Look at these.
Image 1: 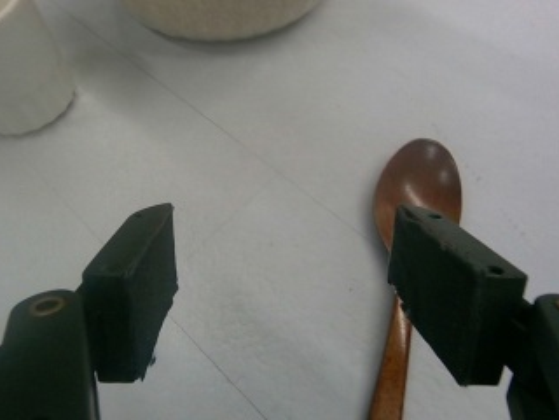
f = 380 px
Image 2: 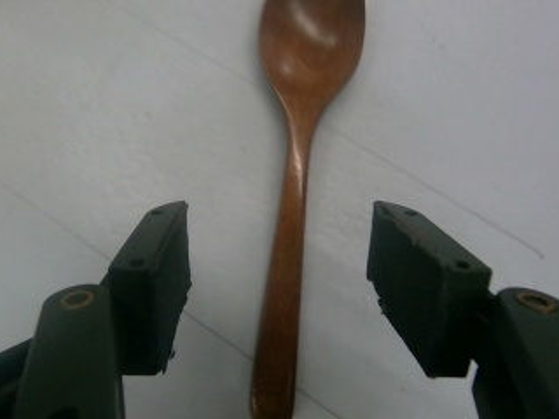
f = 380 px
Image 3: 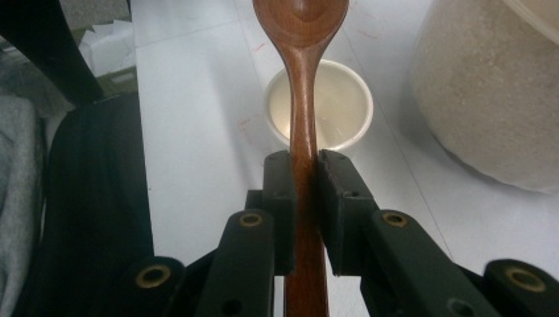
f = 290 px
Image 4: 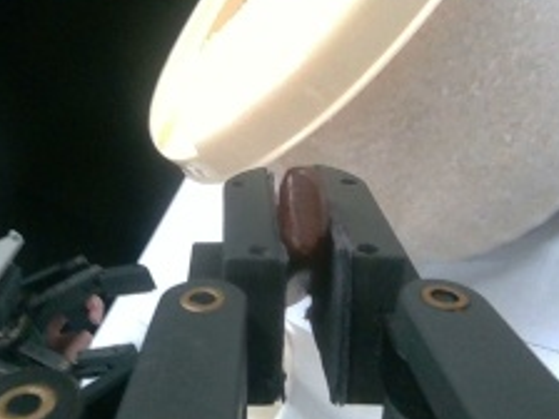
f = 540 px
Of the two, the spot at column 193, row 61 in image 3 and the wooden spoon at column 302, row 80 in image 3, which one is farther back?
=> spot at column 193, row 61 in image 3
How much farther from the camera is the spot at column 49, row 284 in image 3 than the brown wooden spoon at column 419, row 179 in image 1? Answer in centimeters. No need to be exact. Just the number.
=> 8
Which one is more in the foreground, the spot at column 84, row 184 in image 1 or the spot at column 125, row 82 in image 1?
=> spot at column 84, row 184 in image 1
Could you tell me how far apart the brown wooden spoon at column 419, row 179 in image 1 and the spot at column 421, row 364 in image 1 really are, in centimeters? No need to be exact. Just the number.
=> 8
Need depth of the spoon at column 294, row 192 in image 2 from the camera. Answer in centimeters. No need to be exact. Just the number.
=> 14
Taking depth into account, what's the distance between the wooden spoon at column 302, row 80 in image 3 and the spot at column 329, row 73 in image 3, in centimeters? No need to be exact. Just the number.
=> 7
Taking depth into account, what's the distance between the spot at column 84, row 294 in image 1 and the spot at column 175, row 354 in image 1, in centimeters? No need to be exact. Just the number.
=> 11
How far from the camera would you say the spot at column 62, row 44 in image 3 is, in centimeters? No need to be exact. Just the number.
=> 40
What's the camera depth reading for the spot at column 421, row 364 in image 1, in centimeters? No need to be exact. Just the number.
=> 17
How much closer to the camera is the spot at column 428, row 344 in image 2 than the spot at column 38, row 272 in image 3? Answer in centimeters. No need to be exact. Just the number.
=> 19
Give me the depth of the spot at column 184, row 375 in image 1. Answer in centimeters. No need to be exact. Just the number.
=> 16
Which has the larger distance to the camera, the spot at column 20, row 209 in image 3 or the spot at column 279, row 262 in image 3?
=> spot at column 20, row 209 in image 3
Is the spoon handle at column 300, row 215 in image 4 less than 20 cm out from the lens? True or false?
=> true
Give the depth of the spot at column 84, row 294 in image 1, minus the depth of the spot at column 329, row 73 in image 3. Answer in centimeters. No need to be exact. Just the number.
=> -11
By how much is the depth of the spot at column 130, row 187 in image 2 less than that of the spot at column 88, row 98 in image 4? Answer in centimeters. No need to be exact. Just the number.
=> 104
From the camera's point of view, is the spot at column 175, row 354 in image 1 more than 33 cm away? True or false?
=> false
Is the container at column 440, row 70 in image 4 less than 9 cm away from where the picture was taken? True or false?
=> false
